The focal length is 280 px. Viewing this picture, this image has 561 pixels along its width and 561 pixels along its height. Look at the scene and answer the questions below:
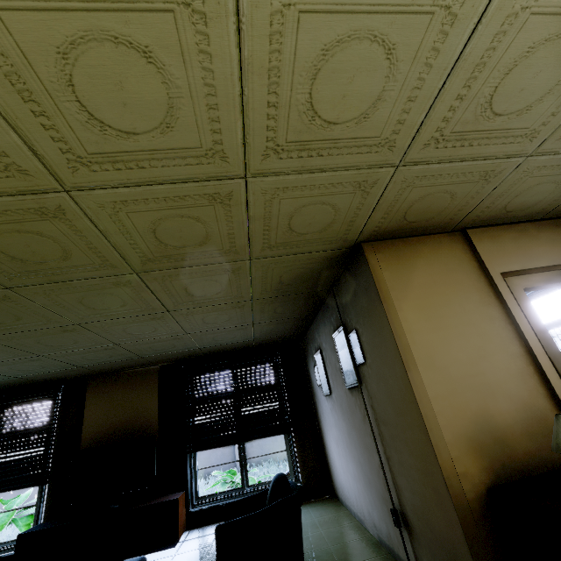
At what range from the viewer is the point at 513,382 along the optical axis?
2.17 metres

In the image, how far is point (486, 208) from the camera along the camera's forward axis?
2.52 metres

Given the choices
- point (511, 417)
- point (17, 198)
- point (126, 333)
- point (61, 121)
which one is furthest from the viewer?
point (126, 333)

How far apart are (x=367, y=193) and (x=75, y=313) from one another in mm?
3090

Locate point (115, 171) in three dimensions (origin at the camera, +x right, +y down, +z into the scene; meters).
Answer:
(-0.89, -0.59, 1.50)

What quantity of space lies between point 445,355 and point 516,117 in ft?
5.45

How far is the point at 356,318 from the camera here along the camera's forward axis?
299cm

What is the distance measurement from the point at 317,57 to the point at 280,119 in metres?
0.30

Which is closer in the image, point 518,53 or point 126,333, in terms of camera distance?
point 518,53

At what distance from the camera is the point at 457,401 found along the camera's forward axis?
2082mm

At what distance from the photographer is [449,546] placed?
1904 millimetres

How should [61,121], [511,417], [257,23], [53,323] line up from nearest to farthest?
1. [257,23]
2. [61,121]
3. [511,417]
4. [53,323]

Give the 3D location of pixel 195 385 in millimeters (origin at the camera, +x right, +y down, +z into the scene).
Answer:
(-1712, 2120, 5676)

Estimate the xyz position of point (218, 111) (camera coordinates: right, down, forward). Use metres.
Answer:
(-0.29, -0.79, 1.32)

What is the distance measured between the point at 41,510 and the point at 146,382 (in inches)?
94.9

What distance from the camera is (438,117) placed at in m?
1.56

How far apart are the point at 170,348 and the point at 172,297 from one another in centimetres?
215

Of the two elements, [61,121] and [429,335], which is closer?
[61,121]

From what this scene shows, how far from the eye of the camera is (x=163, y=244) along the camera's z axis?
85.0 inches

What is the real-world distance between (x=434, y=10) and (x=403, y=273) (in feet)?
5.94

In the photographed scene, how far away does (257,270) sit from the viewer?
9.21 feet

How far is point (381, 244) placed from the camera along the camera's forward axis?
2.65 metres
